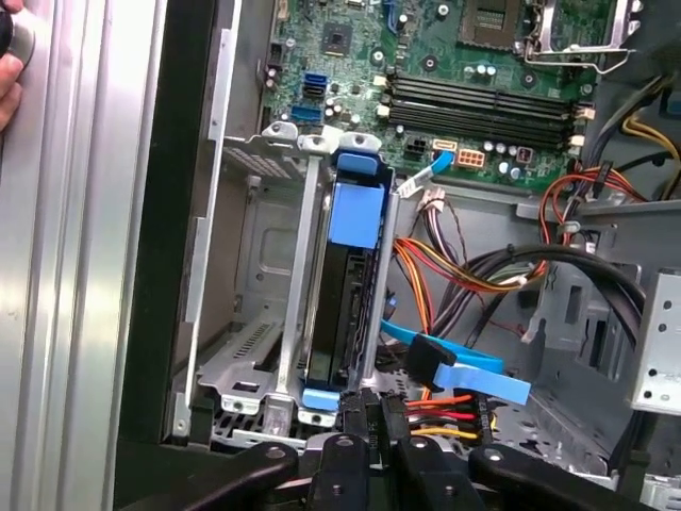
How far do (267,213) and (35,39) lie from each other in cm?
23.1

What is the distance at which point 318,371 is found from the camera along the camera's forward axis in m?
0.192

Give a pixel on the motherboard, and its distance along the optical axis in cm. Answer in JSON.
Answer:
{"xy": [468, 63], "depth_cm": 31.3}

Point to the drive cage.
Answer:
(278, 318)

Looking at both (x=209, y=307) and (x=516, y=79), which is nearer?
(x=209, y=307)

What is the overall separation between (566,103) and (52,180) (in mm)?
408

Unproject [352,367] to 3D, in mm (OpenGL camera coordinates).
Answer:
(6, -50, -196)

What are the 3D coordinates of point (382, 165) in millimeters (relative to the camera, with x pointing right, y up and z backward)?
(18, 42, -184)

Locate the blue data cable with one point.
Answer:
[459, 374]

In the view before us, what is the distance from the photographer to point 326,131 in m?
0.271

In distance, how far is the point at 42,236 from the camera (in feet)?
1.132

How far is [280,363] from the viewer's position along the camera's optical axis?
0.193 m

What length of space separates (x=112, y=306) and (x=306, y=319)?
0.765 ft

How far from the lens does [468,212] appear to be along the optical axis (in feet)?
1.086

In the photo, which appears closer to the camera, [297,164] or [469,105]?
[297,164]

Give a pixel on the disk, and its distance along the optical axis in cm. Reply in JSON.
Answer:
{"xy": [345, 309], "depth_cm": 19.1}

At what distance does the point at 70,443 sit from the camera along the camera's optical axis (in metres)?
0.358

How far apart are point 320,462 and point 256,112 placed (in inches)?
10.39

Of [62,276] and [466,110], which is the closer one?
[466,110]

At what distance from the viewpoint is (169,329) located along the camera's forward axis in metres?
0.172

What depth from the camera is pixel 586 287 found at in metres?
0.281
